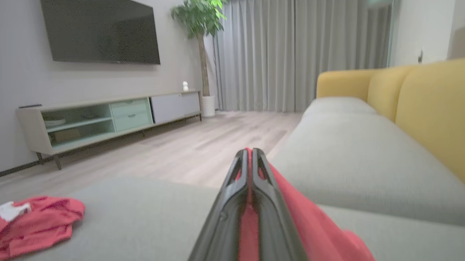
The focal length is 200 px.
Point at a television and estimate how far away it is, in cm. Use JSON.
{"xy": [99, 25], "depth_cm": 194.0}
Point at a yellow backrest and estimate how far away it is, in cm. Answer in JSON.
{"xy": [452, 102], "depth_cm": 64.5}
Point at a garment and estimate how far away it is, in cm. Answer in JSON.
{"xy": [27, 234], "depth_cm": 29.9}
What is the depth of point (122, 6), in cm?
213.6
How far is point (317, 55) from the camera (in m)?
3.233
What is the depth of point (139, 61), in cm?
237.8
